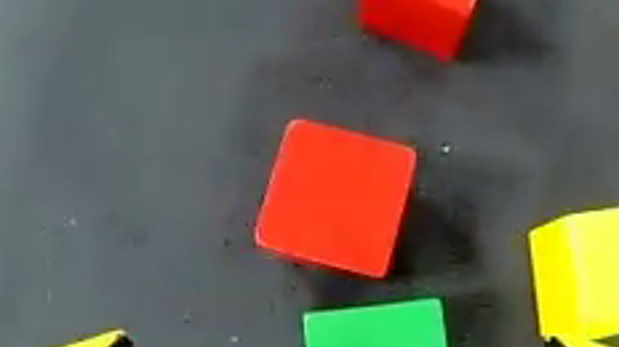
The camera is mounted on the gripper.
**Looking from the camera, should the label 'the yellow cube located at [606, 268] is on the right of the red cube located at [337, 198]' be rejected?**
No

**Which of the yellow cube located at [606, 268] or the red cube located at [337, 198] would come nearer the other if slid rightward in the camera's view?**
The red cube

